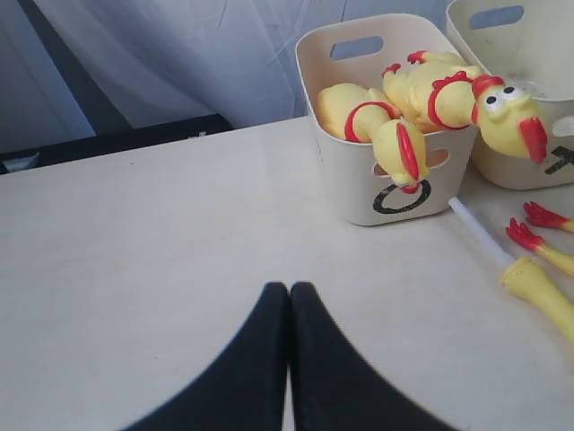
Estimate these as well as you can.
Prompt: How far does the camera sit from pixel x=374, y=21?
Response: 23.4 inches from the camera.

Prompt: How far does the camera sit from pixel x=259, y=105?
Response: 35.0 inches from the camera.

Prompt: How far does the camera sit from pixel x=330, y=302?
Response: 18.8 inches from the camera.

